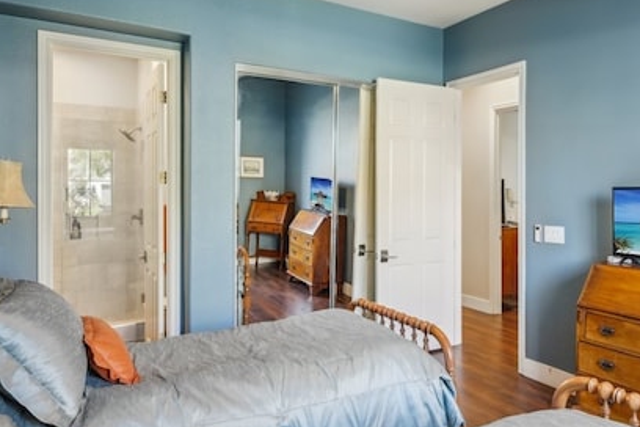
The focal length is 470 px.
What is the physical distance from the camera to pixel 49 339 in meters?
1.54

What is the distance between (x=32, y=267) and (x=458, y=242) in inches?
123

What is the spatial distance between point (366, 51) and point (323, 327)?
2502mm

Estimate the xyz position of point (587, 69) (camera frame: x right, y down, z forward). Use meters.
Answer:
(1.80, -0.97, 2.94)

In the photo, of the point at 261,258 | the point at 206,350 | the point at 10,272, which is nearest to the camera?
the point at 206,350

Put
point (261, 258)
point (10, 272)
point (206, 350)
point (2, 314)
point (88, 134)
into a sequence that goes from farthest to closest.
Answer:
1. point (88, 134)
2. point (261, 258)
3. point (10, 272)
4. point (206, 350)
5. point (2, 314)

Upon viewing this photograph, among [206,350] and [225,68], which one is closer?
[206,350]

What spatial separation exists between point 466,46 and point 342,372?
319cm

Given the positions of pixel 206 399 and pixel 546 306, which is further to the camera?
pixel 546 306

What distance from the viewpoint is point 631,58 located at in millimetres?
2670

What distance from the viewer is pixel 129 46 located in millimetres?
3394

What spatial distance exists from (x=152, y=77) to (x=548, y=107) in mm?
3059

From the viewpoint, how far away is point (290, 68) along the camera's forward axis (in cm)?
364

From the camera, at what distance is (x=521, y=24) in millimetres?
3412

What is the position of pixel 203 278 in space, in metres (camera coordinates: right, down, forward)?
(-0.77, 0.44, 3.42)

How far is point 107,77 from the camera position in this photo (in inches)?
189

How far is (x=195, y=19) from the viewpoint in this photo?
11.0ft

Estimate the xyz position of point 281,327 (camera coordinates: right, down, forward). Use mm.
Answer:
(-174, 560, 2423)

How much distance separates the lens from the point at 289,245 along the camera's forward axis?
3.93m

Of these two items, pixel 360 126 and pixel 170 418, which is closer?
pixel 170 418

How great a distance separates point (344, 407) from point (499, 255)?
387 cm

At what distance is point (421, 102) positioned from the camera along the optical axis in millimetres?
3946

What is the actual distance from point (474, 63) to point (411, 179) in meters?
1.14
